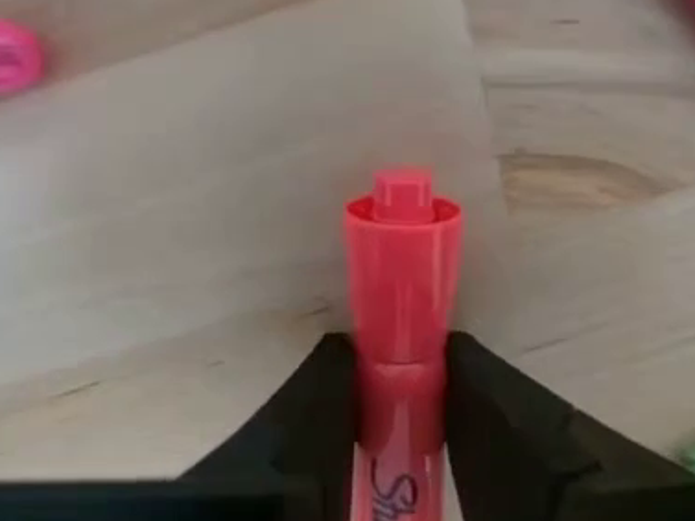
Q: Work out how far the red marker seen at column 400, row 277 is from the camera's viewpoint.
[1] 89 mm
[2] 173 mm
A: 1
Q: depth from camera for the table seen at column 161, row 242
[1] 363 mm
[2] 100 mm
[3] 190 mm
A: 2
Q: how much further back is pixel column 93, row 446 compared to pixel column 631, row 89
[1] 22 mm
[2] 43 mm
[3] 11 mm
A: 1
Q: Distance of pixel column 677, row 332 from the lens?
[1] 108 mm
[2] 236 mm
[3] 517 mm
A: 1
